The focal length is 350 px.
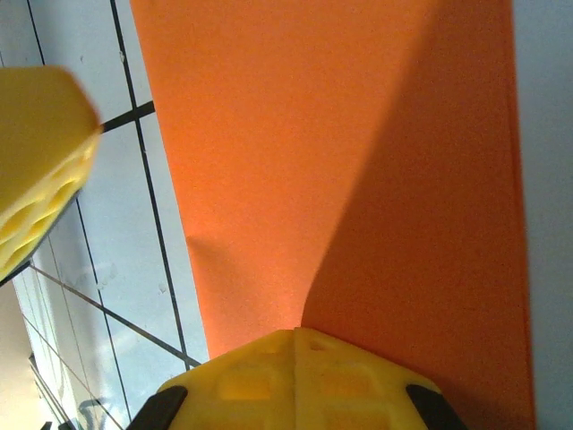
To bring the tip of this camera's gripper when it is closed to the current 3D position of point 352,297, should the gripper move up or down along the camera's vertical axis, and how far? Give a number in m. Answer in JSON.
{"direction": "up", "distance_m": 0.017}

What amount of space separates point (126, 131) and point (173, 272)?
0.059 metres

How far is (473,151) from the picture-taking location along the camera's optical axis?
55mm

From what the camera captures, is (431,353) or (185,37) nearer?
(431,353)

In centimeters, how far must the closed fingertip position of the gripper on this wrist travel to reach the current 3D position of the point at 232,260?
3.2

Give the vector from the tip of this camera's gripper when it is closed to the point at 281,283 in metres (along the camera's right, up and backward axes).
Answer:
(-0.003, 0.017, -0.001)

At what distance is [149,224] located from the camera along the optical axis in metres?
0.144

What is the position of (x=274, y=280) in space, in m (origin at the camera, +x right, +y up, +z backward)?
(-0.003, -0.017, -0.095)

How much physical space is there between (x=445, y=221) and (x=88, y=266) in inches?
8.81

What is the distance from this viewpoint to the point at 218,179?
103 millimetres

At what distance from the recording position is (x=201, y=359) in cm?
13.8

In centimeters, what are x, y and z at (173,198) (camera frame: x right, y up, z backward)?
(-4.0, 0.7, -12.5)

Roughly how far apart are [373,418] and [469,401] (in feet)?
0.066

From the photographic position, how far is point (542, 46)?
4.7cm

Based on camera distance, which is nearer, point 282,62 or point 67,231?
point 282,62

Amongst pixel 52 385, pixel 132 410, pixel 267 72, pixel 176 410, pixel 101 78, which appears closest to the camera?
pixel 176 410

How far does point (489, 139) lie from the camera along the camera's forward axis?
53mm

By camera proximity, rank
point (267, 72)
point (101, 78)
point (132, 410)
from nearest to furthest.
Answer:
point (267, 72) < point (101, 78) < point (132, 410)

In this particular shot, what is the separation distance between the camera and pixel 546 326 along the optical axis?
5.3 centimetres

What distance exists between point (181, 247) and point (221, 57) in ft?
0.224

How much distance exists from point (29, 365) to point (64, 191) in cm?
67.9

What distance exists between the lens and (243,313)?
0.358 feet

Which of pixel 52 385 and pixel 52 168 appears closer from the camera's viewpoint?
pixel 52 168

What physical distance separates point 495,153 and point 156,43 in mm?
101

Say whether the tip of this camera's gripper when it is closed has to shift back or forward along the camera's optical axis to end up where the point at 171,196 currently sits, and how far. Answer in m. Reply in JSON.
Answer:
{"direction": "forward", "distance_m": 0.033}

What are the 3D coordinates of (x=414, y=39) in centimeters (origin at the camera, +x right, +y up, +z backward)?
(2.1, 2.9, -5.7)

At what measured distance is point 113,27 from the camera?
0.420 feet
